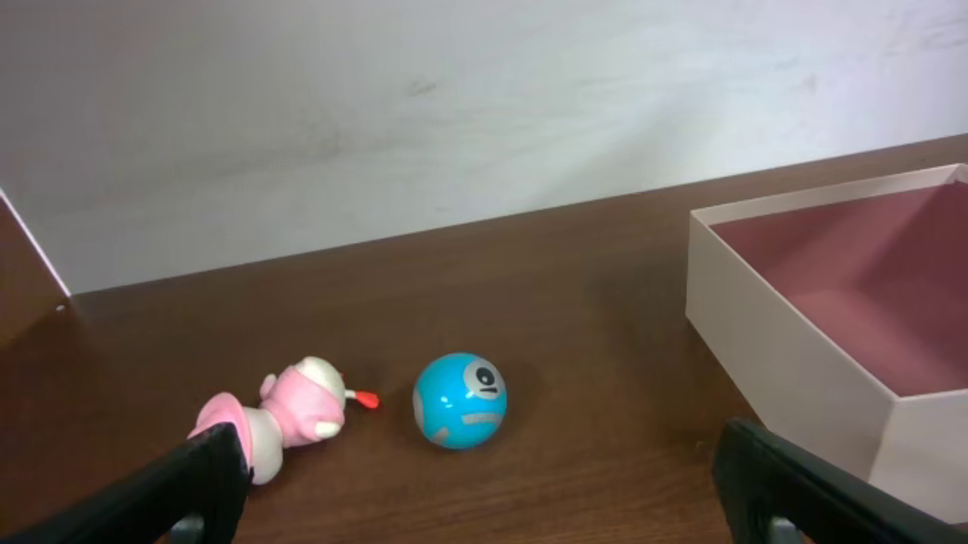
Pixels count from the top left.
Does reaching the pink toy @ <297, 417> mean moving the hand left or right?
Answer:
left
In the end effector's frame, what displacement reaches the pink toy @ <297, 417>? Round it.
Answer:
left: 12 cm, down: 15 cm, forward: 17 cm
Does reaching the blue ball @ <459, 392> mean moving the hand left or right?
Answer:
left
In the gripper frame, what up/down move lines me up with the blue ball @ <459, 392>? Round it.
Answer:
down: 12 cm
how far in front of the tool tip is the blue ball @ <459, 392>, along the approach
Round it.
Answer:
16 cm
